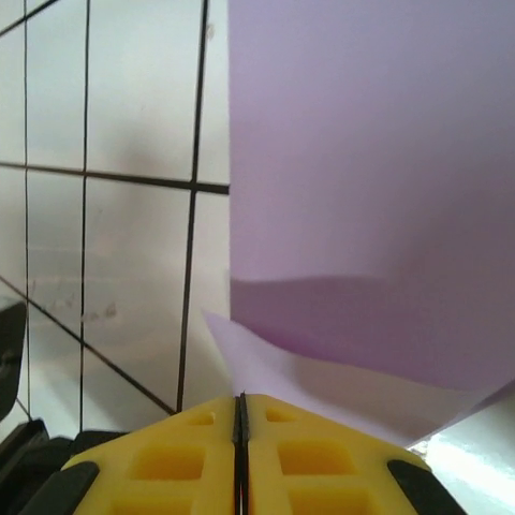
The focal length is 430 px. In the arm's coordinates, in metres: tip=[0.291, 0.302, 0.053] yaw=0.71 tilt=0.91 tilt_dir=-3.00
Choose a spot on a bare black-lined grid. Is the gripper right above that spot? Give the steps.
Bare black-lined grid: at (193, 185)
Spot straight below the gripper: (348, 378)
Offset right in the picture ≈ -0.066 m
Offset up in the picture ≈ 0.063 m
Picture right, in the arm's axes = (cos(yaw), sin(yaw)) = (cos(0.71), sin(0.71)) = (0.758, 0.652)
Picture up, in the arm's axes = (-sin(yaw), cos(yaw)) = (-0.652, 0.758)
Move = offset right · picture right + offset up · picture up = -0.066 · (0.758, 0.652) + 0.063 · (-0.652, 0.758) = (-0.091, 0.005) m
Target = tip + move = (0.291, 0.302) + (-0.091, 0.005) = (0.200, 0.307) m
Length of the move = √((-0.091)² + 0.005²) = 0.091 m
Lined up (within 0.02 m)? 0.091 ≥ 0.02, so no
